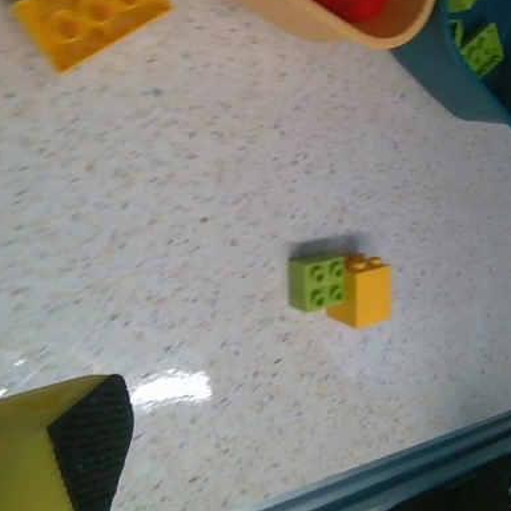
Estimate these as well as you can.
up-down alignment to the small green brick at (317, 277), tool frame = down 11 centimeters
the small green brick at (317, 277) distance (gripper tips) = 24 centimeters
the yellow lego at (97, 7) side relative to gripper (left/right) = left
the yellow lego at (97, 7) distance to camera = 23 centimeters
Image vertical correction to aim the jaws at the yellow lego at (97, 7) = up
